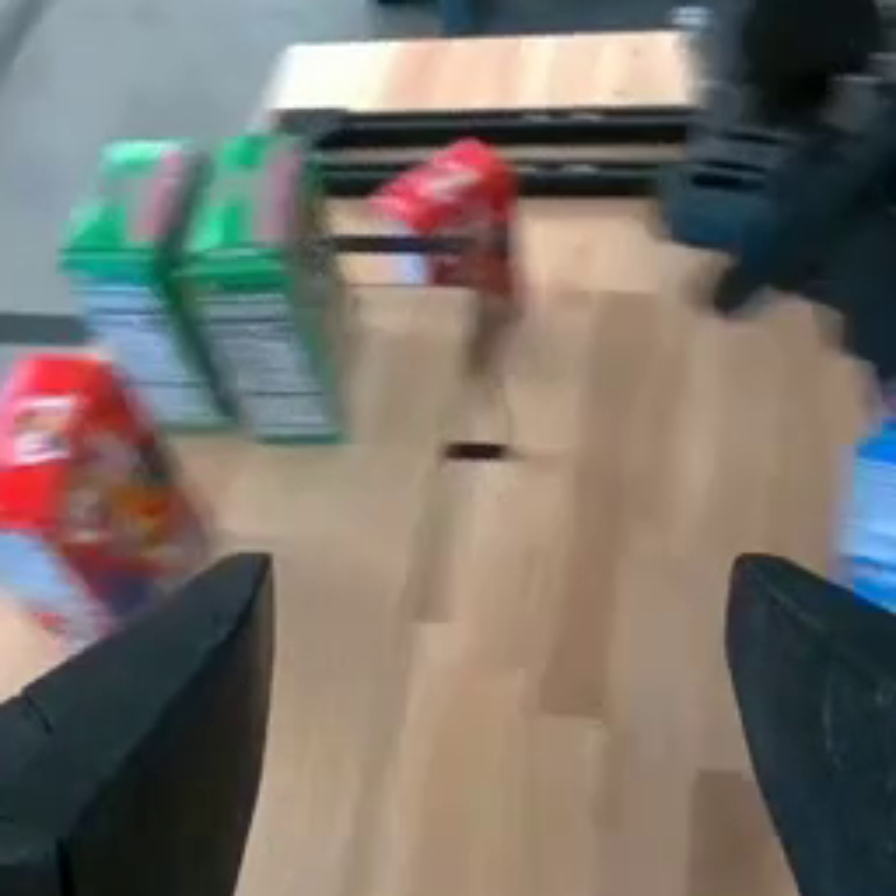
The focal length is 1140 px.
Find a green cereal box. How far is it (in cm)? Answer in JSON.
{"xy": [271, 299], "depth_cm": 44.3}
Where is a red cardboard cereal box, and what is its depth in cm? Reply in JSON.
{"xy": [68, 491], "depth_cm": 39.2}
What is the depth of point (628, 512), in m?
0.643
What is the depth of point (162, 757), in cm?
7.2
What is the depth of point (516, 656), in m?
0.603
